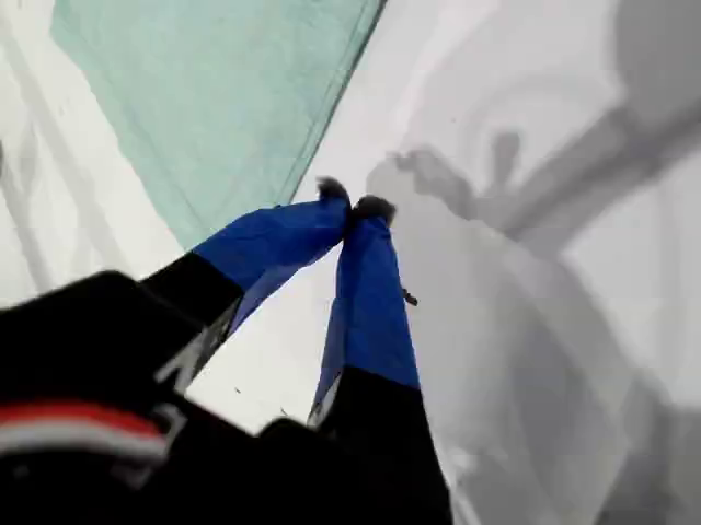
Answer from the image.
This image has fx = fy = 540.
Point (610,465) is at a depth of 15 cm.
The distance of point (582,465) from point (597,446) is about 1 cm.
Seen from the camera, point (597,446) lies at a depth of 16 cm.
In camera coordinates, point (582,465) has a depth of 16 cm.
